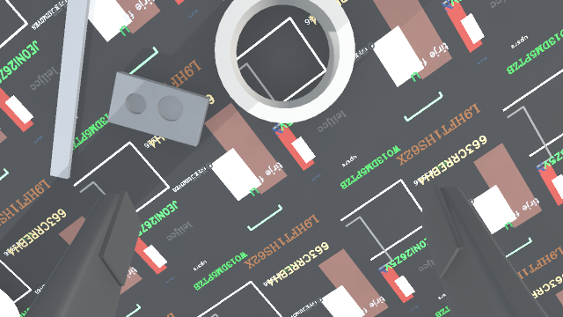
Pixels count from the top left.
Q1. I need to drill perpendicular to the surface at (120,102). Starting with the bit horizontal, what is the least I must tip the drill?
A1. ~90°.

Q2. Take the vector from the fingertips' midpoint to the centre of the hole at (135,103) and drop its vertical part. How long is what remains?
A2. ~110 mm.

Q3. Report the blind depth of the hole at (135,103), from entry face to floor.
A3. ~8 mm.

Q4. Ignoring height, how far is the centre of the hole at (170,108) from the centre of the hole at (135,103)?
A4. ~27 mm.

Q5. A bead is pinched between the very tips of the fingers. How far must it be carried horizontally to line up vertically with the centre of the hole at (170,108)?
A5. ~83 mm.

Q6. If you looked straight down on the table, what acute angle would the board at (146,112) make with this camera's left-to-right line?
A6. ~17°.

